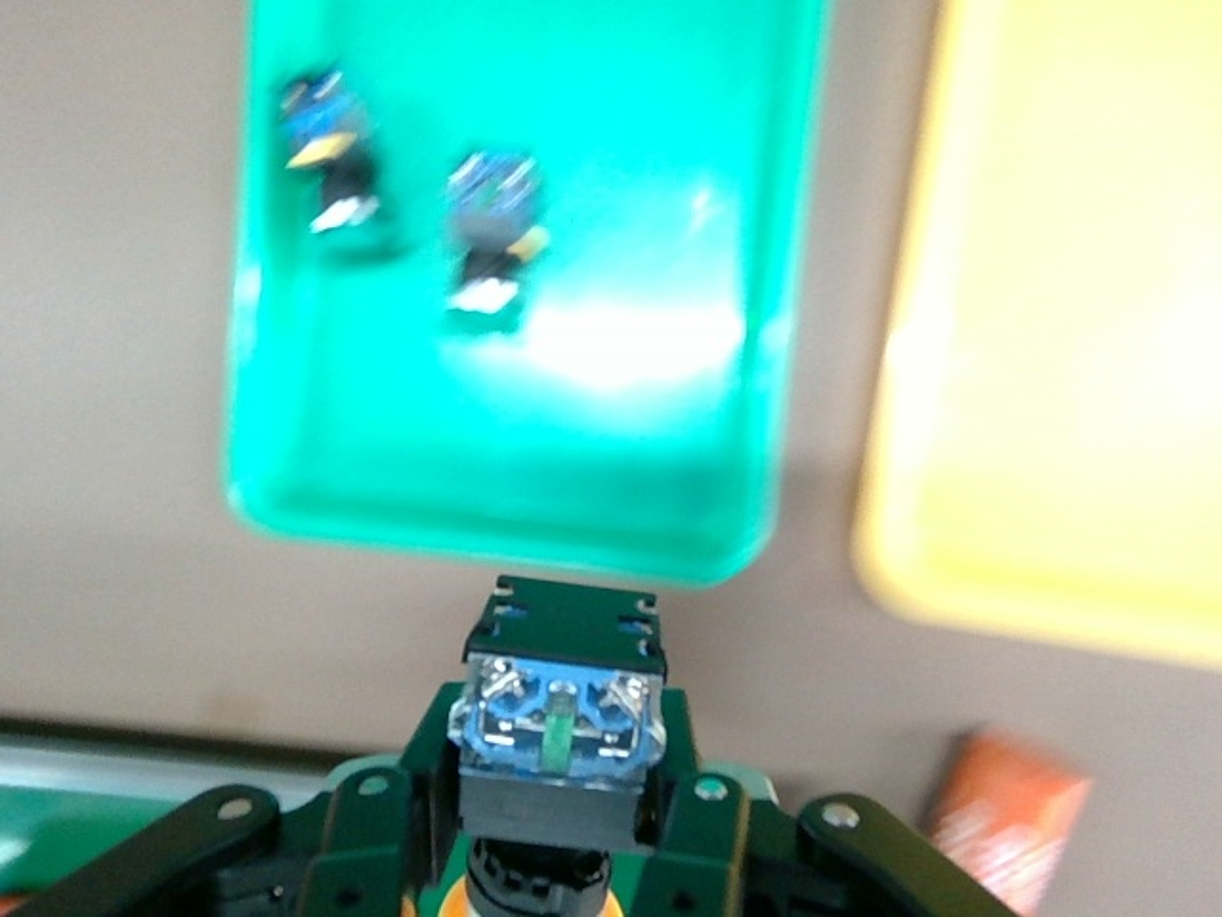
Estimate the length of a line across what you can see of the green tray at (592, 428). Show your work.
True span ≈ 25.4 cm
Opposite edges: (237, 257), (794, 294)
Span in pixels = √((794 - 237)² + (294 - 257)²) = 558 px
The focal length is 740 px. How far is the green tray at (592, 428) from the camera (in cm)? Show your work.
Distance from the camera = focal length · true span / span in pixels = 740 · 25.4 / 558 = 33.7 cm
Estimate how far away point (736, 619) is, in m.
0.36
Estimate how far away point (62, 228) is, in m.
0.37
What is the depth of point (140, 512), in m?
0.38
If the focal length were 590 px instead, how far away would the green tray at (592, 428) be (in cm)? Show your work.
Distance from the camera = focal length · true span / span in pixels = 590 · 25.4 / 558 = 26.9 cm
